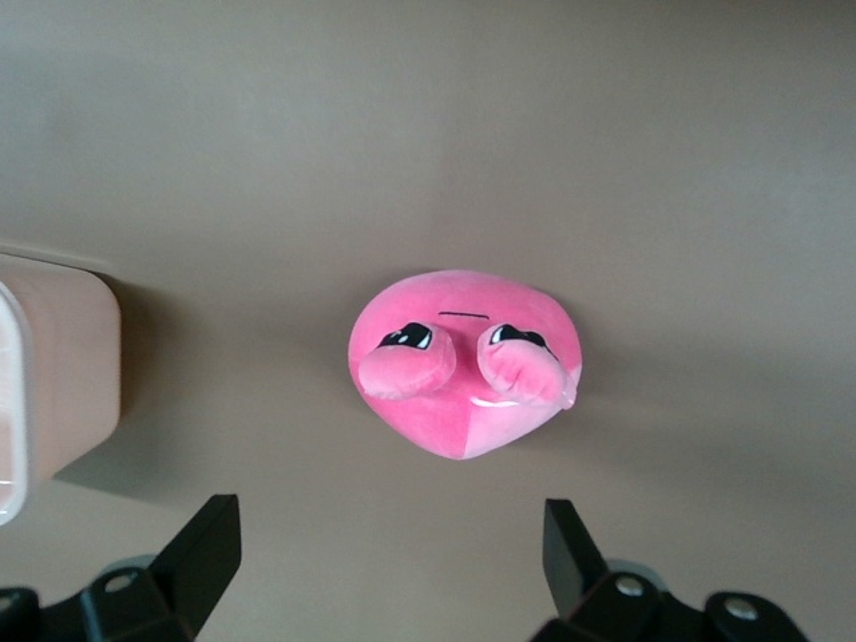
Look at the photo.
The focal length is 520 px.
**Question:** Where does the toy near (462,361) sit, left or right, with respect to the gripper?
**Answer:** Right

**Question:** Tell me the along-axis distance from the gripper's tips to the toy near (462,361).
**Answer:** About 0.167 m

